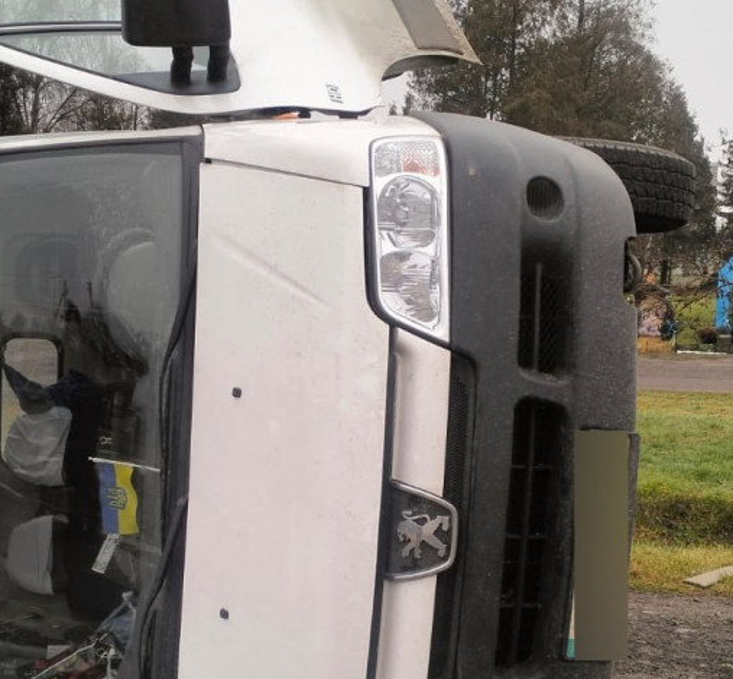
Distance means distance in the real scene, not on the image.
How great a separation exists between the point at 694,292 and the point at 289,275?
1072 centimetres

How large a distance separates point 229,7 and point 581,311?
51.8 inches

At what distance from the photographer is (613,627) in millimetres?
2493

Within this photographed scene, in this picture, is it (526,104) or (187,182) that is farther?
(526,104)

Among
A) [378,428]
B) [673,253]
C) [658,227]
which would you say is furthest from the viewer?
[673,253]

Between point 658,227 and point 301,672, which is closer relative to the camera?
point 301,672

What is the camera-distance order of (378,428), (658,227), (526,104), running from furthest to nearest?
(526,104) → (658,227) → (378,428)

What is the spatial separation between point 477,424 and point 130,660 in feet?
3.54

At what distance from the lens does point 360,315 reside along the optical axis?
237 centimetres

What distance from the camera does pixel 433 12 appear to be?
3.73 metres

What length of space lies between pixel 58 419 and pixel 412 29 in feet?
5.61

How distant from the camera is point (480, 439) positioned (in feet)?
7.79

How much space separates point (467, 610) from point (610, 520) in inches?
16.3

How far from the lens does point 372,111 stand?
3.17 metres

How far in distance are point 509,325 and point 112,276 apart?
3.41 feet

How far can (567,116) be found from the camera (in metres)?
26.7

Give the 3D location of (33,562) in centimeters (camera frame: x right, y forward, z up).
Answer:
(-91, 300, -61)

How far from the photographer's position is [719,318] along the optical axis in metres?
13.3

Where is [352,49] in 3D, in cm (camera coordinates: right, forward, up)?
(-4, 348, 89)

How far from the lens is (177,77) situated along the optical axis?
119 inches

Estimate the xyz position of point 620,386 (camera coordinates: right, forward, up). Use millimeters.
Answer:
(597, 2579, -111)

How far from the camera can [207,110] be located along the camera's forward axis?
9.87 ft

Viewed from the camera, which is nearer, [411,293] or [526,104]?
[411,293]
